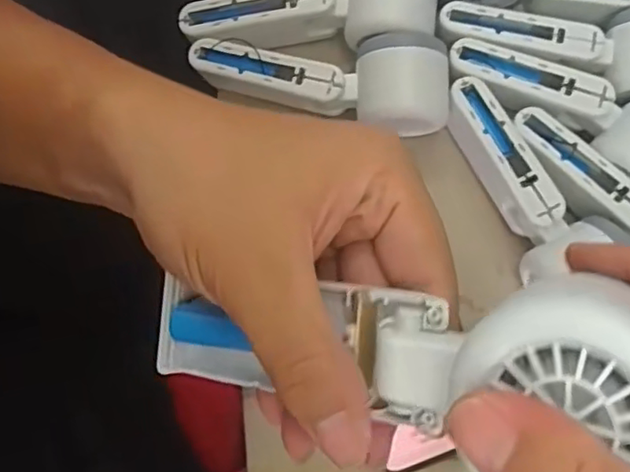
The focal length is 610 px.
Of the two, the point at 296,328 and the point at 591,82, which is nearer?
the point at 296,328

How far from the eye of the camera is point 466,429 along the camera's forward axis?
0.15 meters

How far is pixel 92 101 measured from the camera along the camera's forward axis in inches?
8.71

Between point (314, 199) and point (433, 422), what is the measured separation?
75mm

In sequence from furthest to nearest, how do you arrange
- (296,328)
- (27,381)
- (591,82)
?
1. (27,381)
2. (591,82)
3. (296,328)

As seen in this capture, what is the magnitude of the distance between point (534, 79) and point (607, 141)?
5.9 cm

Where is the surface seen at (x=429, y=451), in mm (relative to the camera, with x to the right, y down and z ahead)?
(68, 126, 382)

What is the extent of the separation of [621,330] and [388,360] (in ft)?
0.21

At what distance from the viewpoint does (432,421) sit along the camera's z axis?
187 mm

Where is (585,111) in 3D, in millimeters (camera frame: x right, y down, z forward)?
(168, -79, 371)

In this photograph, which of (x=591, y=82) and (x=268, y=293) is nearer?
(x=268, y=293)

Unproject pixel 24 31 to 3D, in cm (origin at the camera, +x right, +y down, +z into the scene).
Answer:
(-12.0, -8.5, 24.8)

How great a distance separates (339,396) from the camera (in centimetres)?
17.8

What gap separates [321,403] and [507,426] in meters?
0.06

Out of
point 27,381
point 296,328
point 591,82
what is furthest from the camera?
point 27,381

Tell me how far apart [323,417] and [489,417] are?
54 millimetres

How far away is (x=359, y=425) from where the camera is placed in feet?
0.59

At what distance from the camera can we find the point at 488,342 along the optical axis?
0.502 feet

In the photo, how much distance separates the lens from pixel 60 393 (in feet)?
1.45

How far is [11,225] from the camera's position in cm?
46.5

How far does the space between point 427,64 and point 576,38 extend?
100 mm

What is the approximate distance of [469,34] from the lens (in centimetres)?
38.2
